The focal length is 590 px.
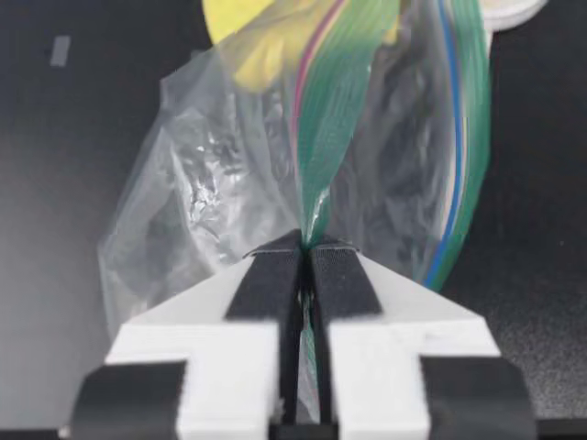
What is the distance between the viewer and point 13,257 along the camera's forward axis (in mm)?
331

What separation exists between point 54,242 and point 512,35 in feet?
0.88

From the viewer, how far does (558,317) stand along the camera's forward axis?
27.1 centimetres

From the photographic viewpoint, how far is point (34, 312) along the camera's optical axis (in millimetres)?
322

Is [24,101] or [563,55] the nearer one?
[563,55]

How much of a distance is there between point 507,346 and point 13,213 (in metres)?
0.28

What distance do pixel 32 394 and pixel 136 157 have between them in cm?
14.0

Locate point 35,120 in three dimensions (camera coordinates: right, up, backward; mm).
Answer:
(-162, 57, -342)

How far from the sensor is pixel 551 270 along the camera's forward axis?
27.5cm

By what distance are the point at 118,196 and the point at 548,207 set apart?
0.733 feet

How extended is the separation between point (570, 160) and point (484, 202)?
0.04 meters

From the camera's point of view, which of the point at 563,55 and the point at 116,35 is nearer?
the point at 563,55

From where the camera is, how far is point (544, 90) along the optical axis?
0.29m

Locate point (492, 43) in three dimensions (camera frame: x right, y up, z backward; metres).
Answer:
(0.092, 0.089, -0.298)

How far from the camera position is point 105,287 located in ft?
1.02

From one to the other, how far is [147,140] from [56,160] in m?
0.06

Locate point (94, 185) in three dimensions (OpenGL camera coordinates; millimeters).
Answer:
(-121, 18, -327)

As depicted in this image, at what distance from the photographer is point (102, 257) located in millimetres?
317

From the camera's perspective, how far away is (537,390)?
26.8 cm

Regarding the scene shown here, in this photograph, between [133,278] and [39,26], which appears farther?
[39,26]

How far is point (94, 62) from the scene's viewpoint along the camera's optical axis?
341 mm
